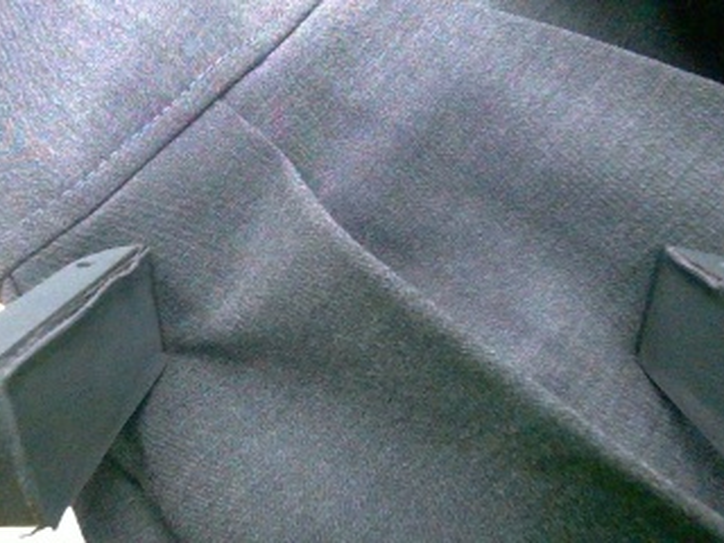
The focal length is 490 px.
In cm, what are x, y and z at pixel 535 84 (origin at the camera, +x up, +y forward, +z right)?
(4.0, 10.4, 3.7)

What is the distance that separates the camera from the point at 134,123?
114 millimetres

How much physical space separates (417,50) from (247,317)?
7.2 centimetres

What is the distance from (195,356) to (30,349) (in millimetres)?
37

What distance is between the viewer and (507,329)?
0.09m

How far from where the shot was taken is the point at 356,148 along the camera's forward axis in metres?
0.10

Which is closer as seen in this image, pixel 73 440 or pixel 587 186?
pixel 73 440

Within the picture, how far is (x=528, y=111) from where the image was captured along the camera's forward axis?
102mm

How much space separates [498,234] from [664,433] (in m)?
0.04

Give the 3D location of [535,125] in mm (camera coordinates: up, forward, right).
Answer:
(30, 101, 36)

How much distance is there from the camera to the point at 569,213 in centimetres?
9.5

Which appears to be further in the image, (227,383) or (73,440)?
(227,383)

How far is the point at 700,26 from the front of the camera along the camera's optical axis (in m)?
0.12

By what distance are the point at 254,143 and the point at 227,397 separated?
0.175 ft

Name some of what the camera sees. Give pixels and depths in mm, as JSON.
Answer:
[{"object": "cloth", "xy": [433, 204], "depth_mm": 101}]

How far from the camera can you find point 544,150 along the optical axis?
0.10 metres

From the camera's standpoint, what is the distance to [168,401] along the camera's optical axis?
0.09 m

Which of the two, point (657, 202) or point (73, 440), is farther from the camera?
point (657, 202)
